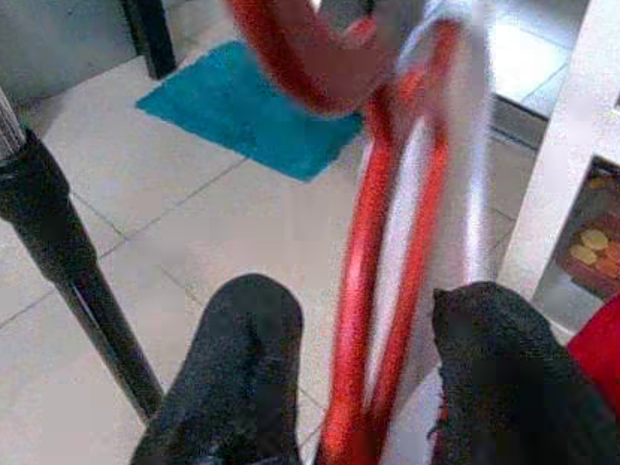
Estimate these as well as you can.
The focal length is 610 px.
Give the depth of the spot at x=614, y=239 relative to the camera.
A: 29.8 inches
B: 17.4 inches
=> A
From where this photo was taken, how far away is the spot at x=283, y=374?
A: 4.8 inches
B: 2.9 inches
C: 7.8 inches
=> B
What's the as-the-crow-flies distance from the spot at x=532, y=417 to the spot at x=251, y=162?
A: 74.1 inches
B: 45.0 inches
C: 27.3 inches
=> B
